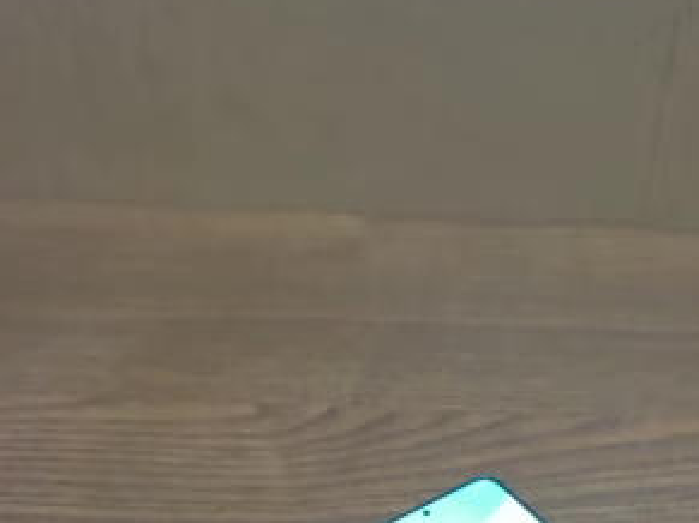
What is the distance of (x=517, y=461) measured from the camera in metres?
0.358

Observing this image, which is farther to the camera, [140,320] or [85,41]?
[85,41]

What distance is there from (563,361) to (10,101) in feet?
1.474

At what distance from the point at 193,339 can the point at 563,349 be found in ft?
0.700

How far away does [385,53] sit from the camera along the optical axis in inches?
22.79

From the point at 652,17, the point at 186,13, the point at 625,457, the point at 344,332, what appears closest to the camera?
the point at 625,457

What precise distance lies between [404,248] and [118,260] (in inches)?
7.60

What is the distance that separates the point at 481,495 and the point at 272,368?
0.152m

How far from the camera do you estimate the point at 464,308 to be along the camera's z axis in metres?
0.491

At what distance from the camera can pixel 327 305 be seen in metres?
0.498

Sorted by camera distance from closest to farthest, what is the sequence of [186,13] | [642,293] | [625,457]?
1. [625,457]
2. [642,293]
3. [186,13]

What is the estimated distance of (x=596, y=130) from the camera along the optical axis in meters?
0.579

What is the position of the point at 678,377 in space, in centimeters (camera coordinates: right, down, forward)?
(18.5, 6.5, 41.4)

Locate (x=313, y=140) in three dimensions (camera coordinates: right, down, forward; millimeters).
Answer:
(-24, -90, 613)

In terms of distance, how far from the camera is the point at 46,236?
0.595m

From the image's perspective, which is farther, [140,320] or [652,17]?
[652,17]

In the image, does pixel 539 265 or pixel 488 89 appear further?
pixel 488 89

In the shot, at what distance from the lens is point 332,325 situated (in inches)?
18.76

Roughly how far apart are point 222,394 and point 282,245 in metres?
0.179

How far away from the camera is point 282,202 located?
637 millimetres

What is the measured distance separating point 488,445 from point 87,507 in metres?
0.179

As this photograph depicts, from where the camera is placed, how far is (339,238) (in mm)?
587

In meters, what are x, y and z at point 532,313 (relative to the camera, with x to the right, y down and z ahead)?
(0.116, 0.033, 0.483)
